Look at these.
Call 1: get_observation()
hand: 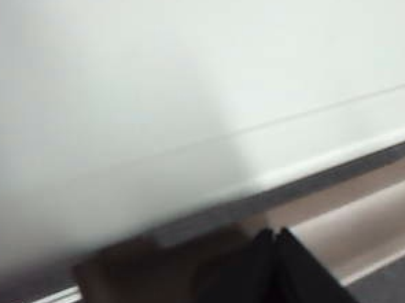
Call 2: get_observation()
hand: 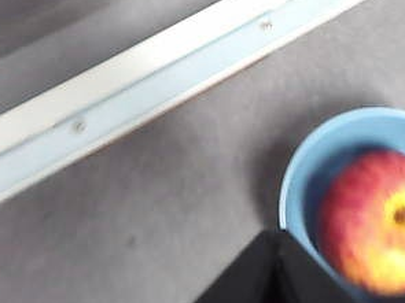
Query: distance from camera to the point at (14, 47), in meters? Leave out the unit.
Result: 0.40
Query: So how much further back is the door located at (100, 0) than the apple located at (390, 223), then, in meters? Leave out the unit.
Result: 0.09
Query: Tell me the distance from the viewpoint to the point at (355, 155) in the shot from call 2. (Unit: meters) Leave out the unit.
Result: 0.36
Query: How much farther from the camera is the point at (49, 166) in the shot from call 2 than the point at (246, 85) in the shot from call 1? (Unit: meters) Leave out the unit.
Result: 0.19
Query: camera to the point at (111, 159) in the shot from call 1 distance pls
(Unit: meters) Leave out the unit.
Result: 0.13
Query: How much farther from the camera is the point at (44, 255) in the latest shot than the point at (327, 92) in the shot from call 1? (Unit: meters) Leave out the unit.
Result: 0.22
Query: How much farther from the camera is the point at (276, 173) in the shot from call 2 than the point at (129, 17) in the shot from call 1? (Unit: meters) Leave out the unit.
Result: 0.25
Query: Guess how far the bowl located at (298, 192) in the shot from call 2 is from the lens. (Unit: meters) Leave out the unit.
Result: 0.34
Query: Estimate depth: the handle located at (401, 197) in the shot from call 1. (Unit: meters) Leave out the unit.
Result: 0.16
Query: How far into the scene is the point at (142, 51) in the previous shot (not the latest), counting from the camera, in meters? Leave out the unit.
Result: 0.14
